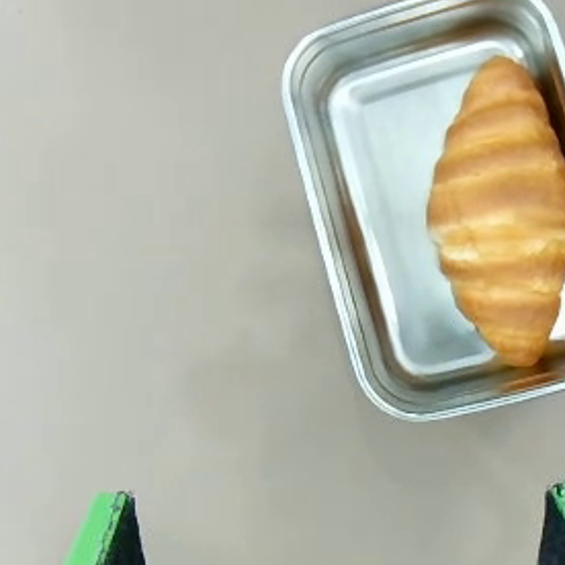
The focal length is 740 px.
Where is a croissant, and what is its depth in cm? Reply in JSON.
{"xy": [502, 209], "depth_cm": 32.2}
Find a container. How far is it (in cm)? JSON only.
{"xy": [373, 82], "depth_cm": 37.1}
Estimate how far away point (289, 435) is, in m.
0.40
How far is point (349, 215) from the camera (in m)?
0.37
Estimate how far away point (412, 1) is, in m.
0.32
